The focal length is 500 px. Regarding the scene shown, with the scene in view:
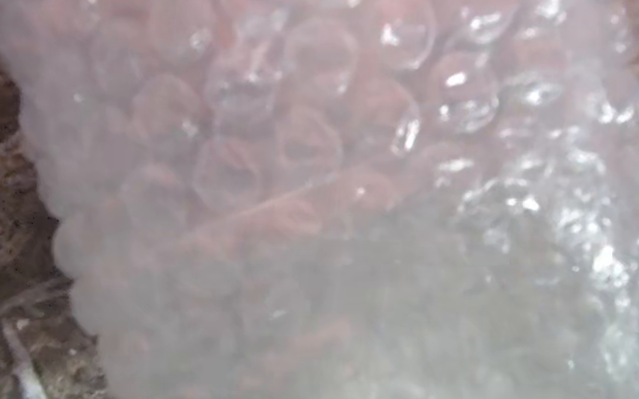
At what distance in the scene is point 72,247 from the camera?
5.09 inches

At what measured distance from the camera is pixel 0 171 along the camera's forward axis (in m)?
0.13

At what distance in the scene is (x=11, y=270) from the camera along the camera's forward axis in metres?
0.13

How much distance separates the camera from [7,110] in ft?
0.43

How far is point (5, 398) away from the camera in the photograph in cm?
13.3

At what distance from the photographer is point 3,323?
132mm

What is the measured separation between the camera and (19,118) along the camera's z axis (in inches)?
5.13

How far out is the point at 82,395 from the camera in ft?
0.44
